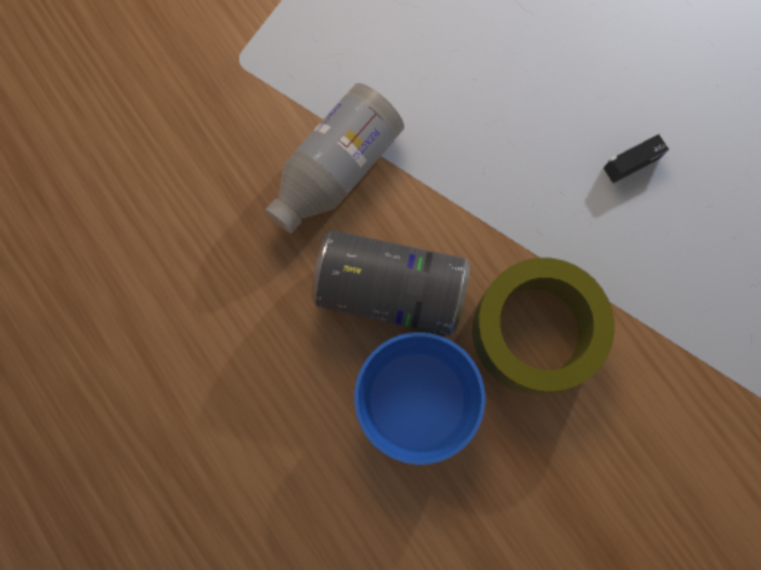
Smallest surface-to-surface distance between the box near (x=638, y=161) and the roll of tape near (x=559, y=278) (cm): 10.1
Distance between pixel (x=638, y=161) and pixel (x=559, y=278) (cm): 14.0
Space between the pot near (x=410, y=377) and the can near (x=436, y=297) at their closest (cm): 0.6
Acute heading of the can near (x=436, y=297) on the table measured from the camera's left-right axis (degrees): 12
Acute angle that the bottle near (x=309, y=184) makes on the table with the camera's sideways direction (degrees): 51
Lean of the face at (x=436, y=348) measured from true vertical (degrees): 12
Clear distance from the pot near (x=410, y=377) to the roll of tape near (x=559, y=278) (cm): 1.3
